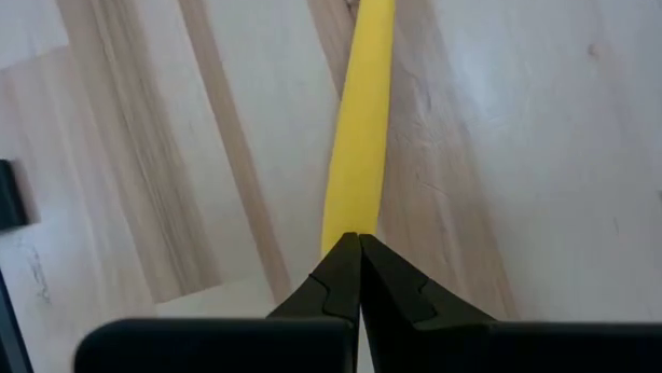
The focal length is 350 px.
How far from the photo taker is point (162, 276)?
4.85 inches

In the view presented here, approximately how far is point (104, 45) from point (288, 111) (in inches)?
2.75

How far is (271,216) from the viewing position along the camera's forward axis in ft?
0.40

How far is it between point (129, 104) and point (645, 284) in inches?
7.19

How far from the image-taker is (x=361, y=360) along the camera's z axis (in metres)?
0.12

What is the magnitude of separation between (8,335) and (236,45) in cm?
13.5

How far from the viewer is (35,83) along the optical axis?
0.12 metres

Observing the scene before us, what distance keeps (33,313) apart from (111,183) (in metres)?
0.06

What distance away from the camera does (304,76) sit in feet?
0.39

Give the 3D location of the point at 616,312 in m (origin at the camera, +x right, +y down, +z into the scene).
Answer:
(0.093, 0.041, 0.115)

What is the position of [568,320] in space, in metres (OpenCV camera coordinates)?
(0.079, 0.044, 0.116)

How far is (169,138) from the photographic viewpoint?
0.12 meters

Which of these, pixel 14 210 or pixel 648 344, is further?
pixel 14 210

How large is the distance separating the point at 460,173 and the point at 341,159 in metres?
0.04

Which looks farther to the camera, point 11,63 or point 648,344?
point 11,63

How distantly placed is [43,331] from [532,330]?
0.16m

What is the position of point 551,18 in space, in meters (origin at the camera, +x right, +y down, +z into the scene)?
(0.071, -0.054, 0.114)

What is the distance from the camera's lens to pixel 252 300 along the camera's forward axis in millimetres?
122

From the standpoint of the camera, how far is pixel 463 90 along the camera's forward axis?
0.12 m

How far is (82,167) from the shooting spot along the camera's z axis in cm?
12.4

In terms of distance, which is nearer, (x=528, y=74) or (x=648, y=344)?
(x=648, y=344)
